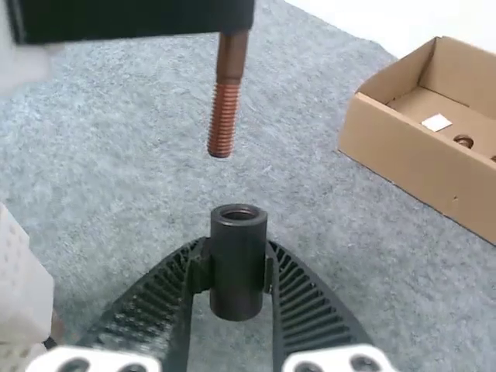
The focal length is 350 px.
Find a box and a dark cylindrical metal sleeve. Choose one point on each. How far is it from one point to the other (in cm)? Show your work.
Box: pixel (446, 79), depth ≈ 42.0 cm
Dark cylindrical metal sleeve: pixel (238, 225), depth ≈ 11.6 cm
Offset in the image plane ≈ 27.4 cm
Depth offset = 42.0 − 11.6 = 30.4 cm
Straight-line distance = √(offset in the image plane² + depth offset²) = √(27.4² + 30.4²) = 40.9 cm
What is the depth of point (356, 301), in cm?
25.6
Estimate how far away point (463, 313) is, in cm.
25.5
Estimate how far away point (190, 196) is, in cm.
30.8
